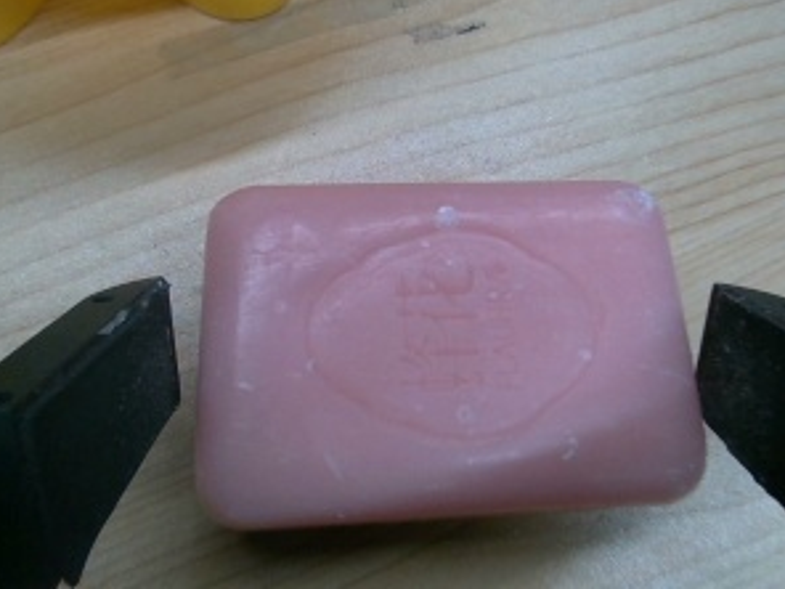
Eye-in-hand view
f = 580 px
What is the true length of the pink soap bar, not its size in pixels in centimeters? around 7.3 cm
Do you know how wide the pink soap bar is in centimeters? around 4.9 cm
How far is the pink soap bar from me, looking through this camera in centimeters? around 8.5 cm
